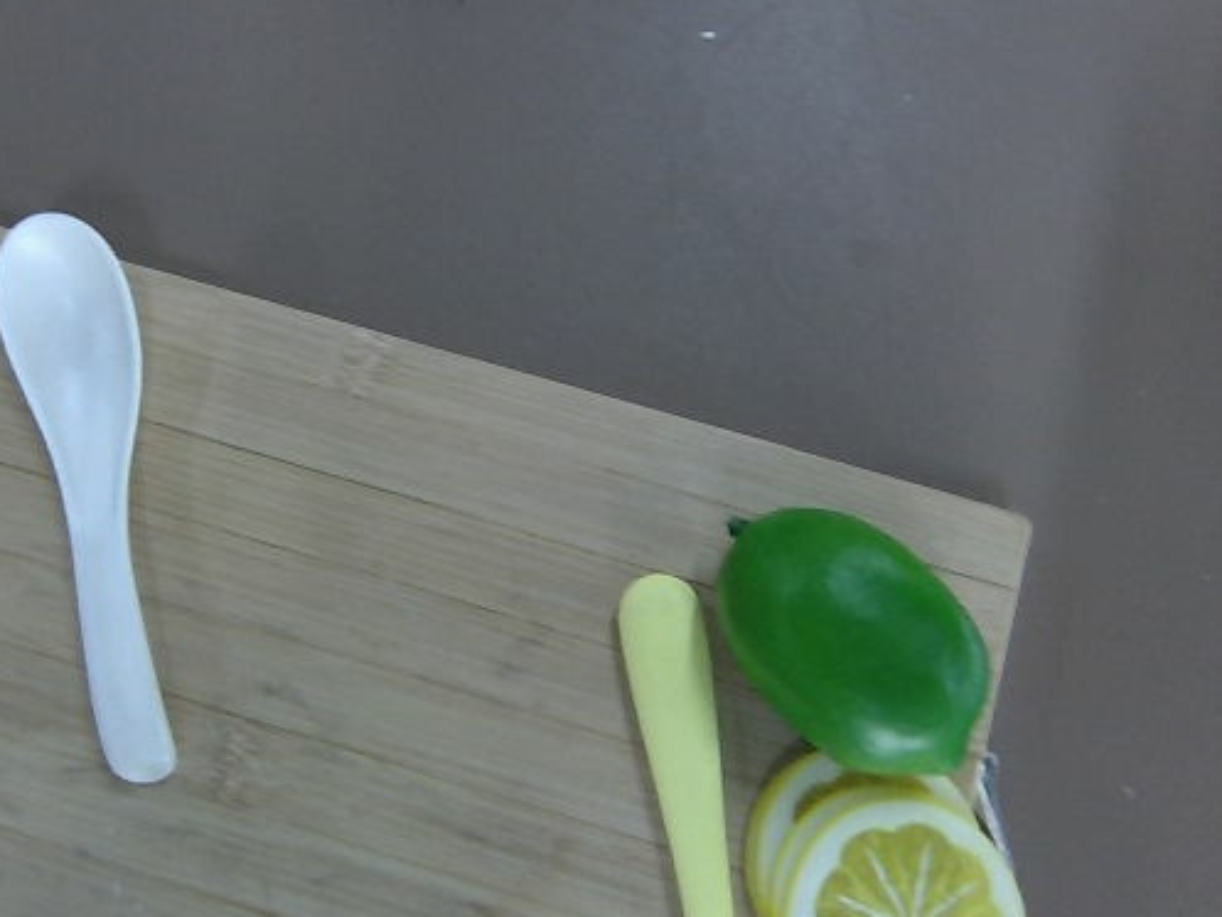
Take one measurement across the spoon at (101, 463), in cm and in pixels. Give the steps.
Actual size ≈ 14.4 cm
Opposite edges: (41, 216), (174, 755)
Size in pixels = √((174 − 41)² + (755 − 216)²) = 555 px
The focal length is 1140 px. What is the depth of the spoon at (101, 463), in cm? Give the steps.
Depth = focal length × actual size ÷ size in pixels = 1140 × 14.4 ÷ 555 = 29.6 cm
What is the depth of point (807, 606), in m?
0.259
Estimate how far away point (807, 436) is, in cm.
32.3
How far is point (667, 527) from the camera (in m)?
0.304
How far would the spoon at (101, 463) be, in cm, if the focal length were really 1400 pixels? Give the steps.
Depth = focal length × actual size ÷ size in pixels = 1400 × 14.4 ÷ 555 = 36.3 cm
